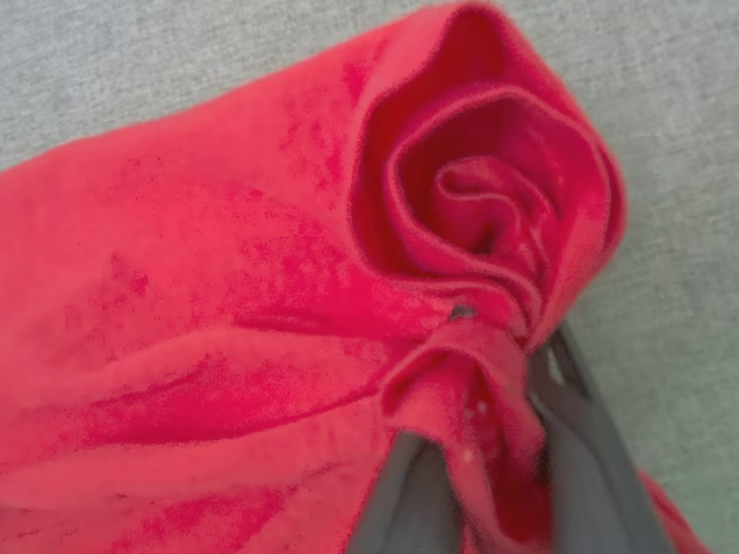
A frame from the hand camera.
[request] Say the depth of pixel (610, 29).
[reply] 12.1 centimeters.
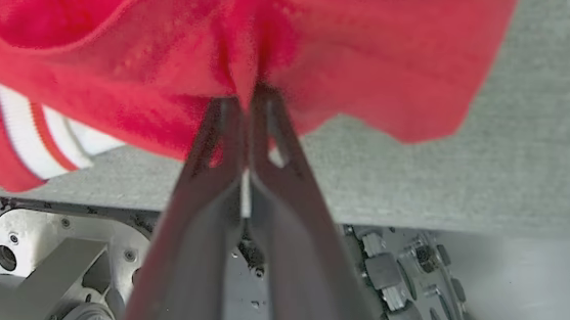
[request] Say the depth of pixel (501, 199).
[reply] 13.0 centimeters.
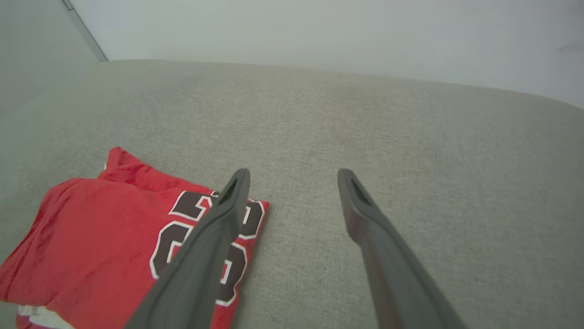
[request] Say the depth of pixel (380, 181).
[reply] 23.8 centimeters.
